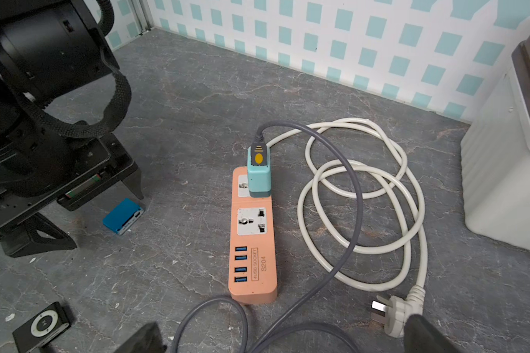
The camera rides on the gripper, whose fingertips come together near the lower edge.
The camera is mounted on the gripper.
Question: Which direction along each gripper axis, and how far, to get the fingertips on the teal adapter at pixel 259,151 (centimeters)? Number only. Count right and up and forward as positive.
Answer: (-2.1, 0.8, 19.5)

Question: Looking at the image, how far left or right of the fingertips is the orange power strip at pixel 251,277 (centimeters)? Number only. Positive means right.
Answer: -2.8

